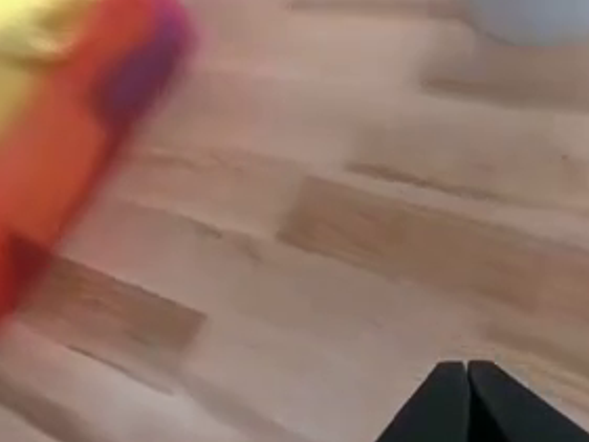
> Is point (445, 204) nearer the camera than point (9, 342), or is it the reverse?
point (445, 204)
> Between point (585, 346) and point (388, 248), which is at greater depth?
point (388, 248)
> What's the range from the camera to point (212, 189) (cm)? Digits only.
38
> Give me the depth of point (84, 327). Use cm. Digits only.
39
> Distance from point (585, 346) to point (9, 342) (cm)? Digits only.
32
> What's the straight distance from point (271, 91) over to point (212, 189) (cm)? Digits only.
6
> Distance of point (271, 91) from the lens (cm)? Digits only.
39
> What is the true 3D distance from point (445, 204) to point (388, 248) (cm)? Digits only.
3
